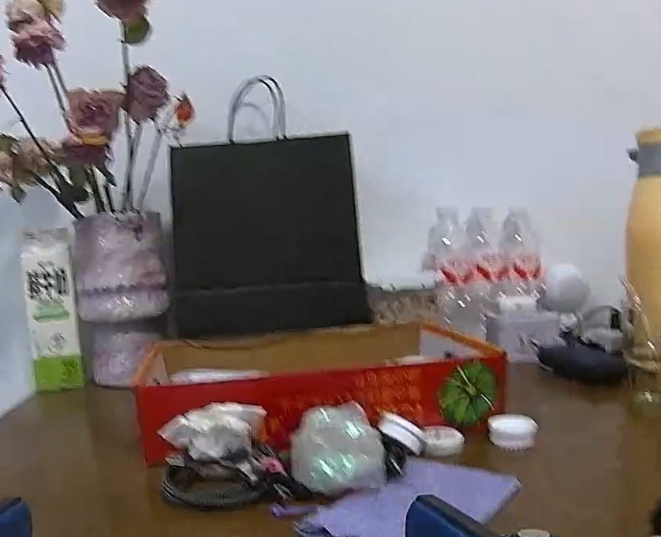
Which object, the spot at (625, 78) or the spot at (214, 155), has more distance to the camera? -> spot at (625, 78)
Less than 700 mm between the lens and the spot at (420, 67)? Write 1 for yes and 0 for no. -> 0
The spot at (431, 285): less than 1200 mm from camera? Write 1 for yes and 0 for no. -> 1
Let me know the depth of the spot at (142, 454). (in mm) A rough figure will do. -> 480
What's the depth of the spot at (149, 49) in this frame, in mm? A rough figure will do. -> 858
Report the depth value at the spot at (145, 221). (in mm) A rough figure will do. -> 765
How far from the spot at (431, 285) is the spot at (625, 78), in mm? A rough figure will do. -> 592
